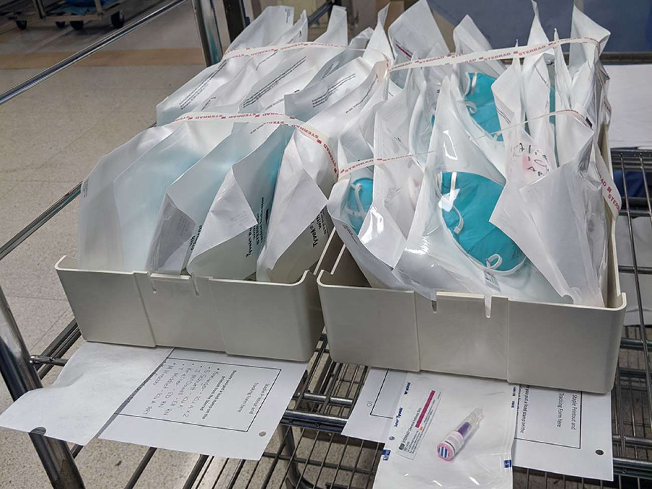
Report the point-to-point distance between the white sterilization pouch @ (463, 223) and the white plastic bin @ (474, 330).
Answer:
Close to 10.1 cm.
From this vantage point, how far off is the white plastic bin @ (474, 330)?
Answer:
That's 86.7 cm.
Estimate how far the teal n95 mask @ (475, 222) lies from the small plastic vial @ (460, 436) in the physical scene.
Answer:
~19.4 cm
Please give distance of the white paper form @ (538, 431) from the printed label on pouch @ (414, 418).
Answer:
approx 10.8 cm
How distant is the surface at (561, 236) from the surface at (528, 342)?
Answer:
Around 9.6 cm, point to point.
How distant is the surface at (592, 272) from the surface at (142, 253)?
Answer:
My estimate is 42.9 cm.
